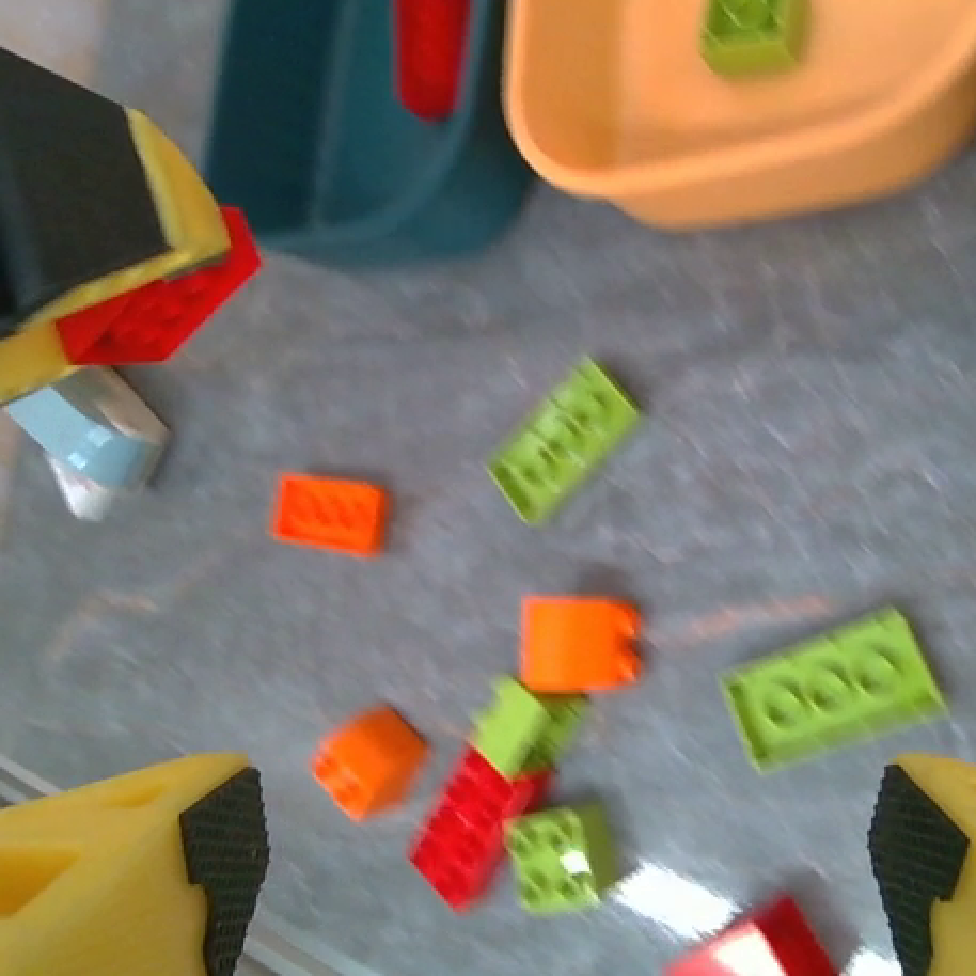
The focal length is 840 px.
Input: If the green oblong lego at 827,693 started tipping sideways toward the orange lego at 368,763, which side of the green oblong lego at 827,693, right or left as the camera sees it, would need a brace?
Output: Left.
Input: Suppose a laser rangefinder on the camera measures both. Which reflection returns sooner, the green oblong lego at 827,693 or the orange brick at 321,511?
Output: The green oblong lego.
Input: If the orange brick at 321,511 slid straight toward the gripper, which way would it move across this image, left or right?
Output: Right.
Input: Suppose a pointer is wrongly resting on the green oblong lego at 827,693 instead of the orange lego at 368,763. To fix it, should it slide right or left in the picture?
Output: Left.
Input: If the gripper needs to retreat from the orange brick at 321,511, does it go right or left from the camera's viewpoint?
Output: Right.
